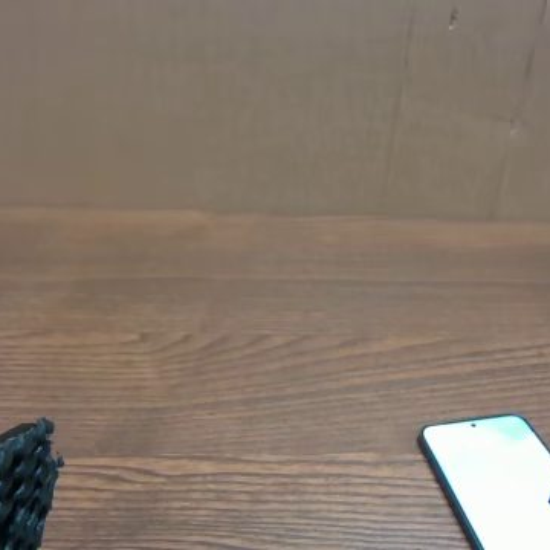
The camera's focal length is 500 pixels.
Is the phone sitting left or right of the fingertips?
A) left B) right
B
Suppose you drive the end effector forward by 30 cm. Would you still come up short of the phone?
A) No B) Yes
A
